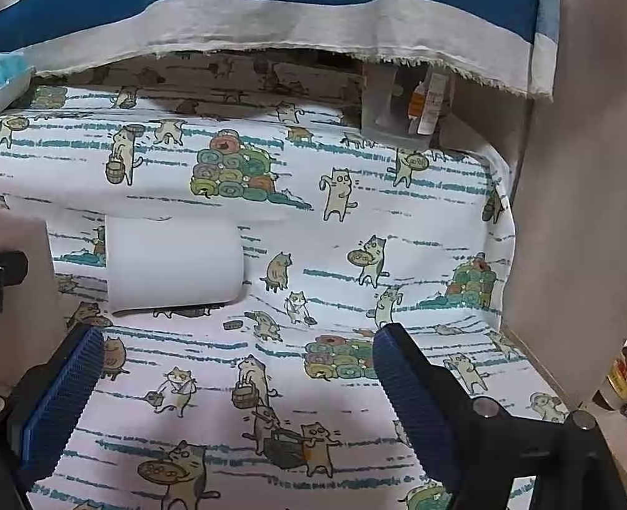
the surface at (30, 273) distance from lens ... 18.4 cm.
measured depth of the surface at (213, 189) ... 32.7 cm.
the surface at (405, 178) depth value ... 36.6 cm.
